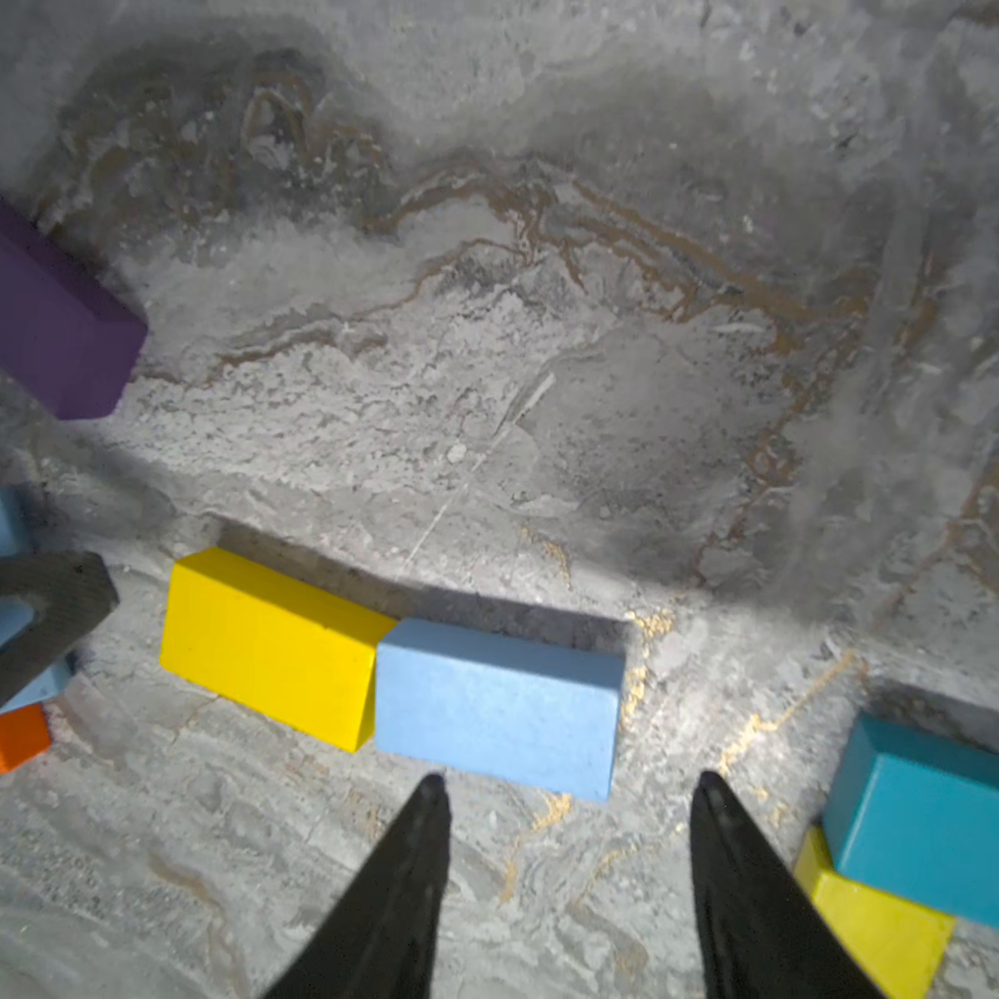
in-hand camera vertical offset from the tool axis to the light blue block at (996, 841): down by 0.9 inches
nearest to gripper (the yellow block at (263, 639) | the orange block at (8, 740)): the yellow block
the light blue block at (996, 841) offset left or right of the jaws: right by 3.3 inches
the light blue block at (996, 841) approach depth from the fingertips: 0.4 inches
